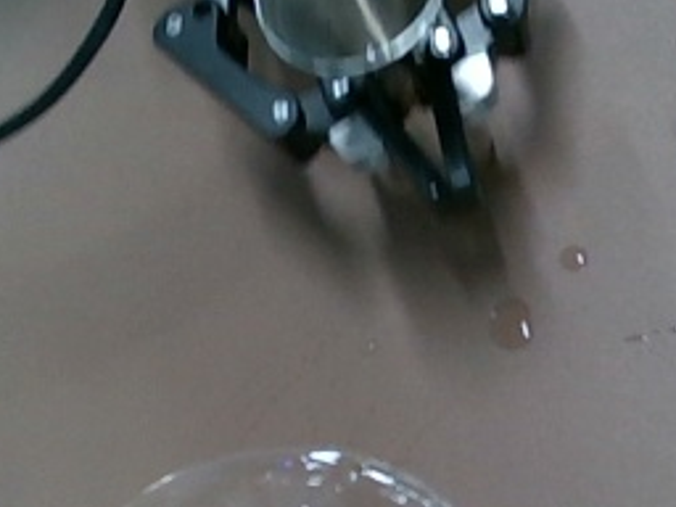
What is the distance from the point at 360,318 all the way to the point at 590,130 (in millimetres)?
101

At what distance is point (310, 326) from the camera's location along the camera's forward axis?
36.9 cm

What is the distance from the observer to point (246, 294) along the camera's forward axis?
38.5 cm

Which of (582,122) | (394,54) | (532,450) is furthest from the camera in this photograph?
(582,122)

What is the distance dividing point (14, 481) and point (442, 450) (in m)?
0.18

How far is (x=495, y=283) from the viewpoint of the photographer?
34.3 cm

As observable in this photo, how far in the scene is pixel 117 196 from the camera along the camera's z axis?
429 millimetres

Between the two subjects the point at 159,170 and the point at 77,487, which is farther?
the point at 159,170

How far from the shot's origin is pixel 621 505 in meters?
0.30

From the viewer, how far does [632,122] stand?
0.34m

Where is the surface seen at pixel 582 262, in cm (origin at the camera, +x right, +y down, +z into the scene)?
(8.0, 0.3, 33.2)

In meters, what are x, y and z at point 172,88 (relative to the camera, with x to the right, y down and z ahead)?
(-0.069, -0.069, 0.435)

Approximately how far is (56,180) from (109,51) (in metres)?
0.06

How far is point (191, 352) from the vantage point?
388mm

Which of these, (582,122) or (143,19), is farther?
(143,19)

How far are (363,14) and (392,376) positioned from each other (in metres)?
0.14

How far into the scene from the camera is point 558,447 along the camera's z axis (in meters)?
0.32

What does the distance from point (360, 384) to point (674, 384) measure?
10.5cm

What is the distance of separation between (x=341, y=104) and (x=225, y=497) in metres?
0.12

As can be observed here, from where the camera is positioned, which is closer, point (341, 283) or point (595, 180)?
point (595, 180)

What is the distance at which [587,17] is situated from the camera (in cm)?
35.9

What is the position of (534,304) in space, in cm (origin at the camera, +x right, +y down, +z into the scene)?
(6.5, 1.7, 33.4)

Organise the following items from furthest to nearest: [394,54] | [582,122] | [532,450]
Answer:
[582,122], [532,450], [394,54]
